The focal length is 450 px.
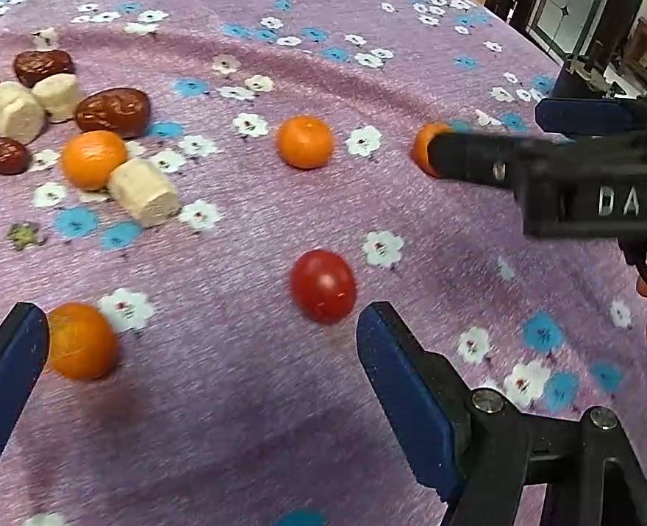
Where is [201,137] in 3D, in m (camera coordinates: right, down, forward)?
(-0.074, -0.076, 0.261)

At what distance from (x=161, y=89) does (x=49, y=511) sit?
0.858ft

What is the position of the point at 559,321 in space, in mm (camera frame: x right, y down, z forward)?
(142, 39, 242)

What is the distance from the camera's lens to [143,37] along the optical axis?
0.933 ft

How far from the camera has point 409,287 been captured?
0.233 m

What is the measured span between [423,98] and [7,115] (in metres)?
0.273

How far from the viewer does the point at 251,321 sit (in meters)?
0.201

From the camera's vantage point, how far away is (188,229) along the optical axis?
221mm

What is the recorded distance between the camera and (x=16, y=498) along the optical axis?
0.128 meters

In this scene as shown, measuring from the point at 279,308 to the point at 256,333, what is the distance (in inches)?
0.67

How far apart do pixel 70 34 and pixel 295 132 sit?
0.200 m

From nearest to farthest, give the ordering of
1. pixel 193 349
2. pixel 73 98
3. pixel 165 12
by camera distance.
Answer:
1. pixel 193 349
2. pixel 73 98
3. pixel 165 12

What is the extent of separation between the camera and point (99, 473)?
0.478 feet

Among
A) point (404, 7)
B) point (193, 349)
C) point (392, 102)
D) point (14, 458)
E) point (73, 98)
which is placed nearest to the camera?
point (14, 458)

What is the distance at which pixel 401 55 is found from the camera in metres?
0.378

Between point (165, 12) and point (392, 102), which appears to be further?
point (165, 12)

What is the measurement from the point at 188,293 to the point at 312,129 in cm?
11.8

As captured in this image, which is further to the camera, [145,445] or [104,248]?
[104,248]

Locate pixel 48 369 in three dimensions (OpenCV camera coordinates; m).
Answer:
(-0.111, 0.049, 0.161)

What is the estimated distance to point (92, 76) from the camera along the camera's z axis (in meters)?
0.271

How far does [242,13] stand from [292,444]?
1.198 feet

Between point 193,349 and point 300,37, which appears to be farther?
point 300,37

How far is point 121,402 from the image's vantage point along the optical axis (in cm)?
16.5
